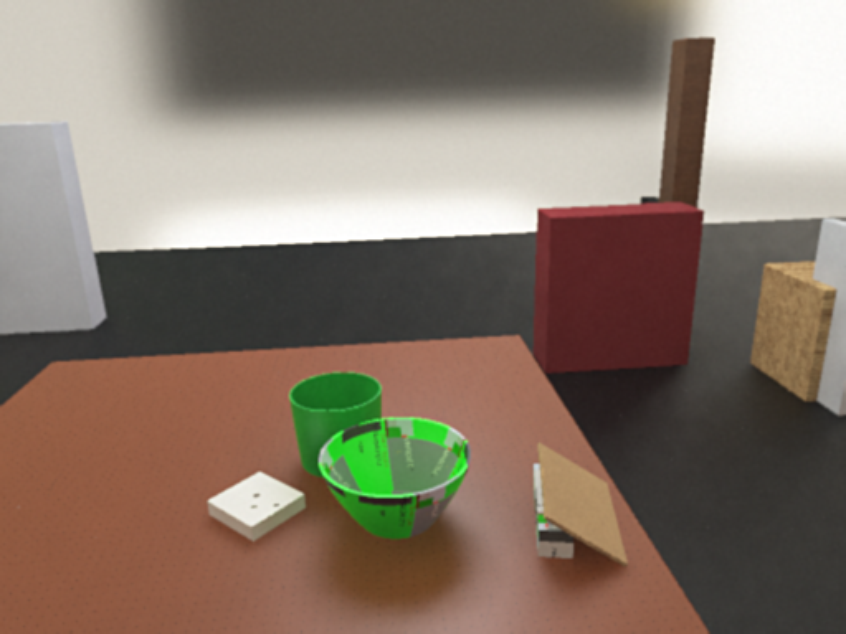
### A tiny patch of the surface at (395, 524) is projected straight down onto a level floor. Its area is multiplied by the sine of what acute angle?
29°

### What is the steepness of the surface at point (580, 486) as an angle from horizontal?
33°

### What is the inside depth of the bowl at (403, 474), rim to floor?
7.0 cm

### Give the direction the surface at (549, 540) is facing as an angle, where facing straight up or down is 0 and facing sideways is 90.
90°

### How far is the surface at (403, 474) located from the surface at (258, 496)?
15.8 cm

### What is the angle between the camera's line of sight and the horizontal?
19°

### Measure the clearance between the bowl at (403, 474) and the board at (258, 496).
4.4 cm

